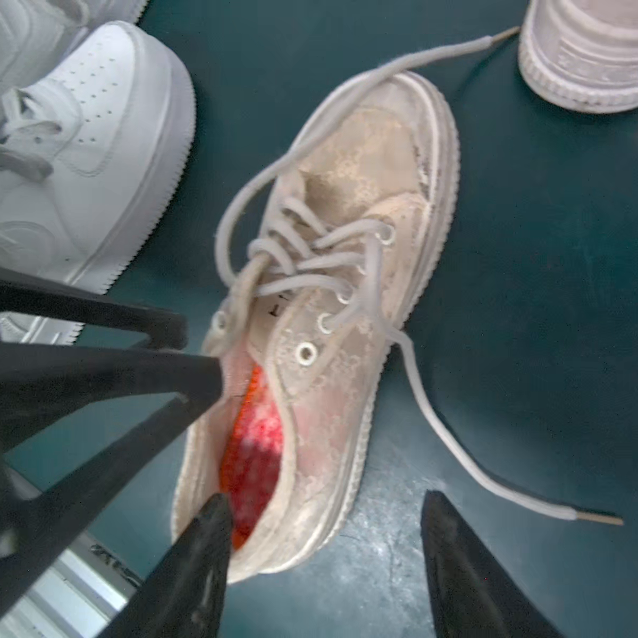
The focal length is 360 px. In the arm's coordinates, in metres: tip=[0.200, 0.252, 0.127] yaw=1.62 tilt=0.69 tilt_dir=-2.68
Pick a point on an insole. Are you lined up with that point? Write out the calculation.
Insole: at (250, 466)
Going straight down, the gripper lands at: (376, 444)
Gap right in the image ≈ -0.052 m
Gap up in the image ≈ -0.004 m
Image right, in the arm's axes = (cos(yaw), sin(yaw)) = (cos(1.62), sin(1.62)) = (-0.049, 0.999)
Image up, in the arm's axes = (-sin(yaw), cos(yaw)) = (-0.999, -0.049)
Move = gap right * image right + gap up * image up = -0.052 * (-0.049, 0.999) + (-0.004) * (-0.999, -0.049) = (0.007, -0.052) m
Target = tip + move = (0.200, 0.252) + (0.007, -0.052) = (0.207, 0.200) m
Distance to move = sqrt(0.007^2 + (-0.052)^2) = 0.052 m
Lined up (within 0.02 m)? 0.052 >= 0.02, so no
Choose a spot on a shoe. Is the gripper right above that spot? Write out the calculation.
Shoe: at (604, 54)
Going straight down, the gripper lands at: (376, 444)
Gap right in the image ≈ 0.111 m
Gap up in the image ≈ 0.169 m
Image right, in the arm's axes = (cos(yaw), sin(yaw)) = (cos(1.62), sin(1.62)) = (-0.049, 0.999)
Image up, in the arm's axes = (-sin(yaw), cos(yaw)) = (-0.999, -0.049)
Move = gap right * image right + gap up * image up = 0.111 * (-0.049, 0.999) + 0.169 * (-0.999, -0.049) = (-0.174, 0.103) m
Target = tip + move = (0.200, 0.252) + (-0.174, 0.103) = (0.026, 0.355) m
Distance to move = sqrt((-0.174)^2 + 0.103^2) = 0.202 m
Lined up (within 0.02 m)? 0.202 >= 0.02, so no
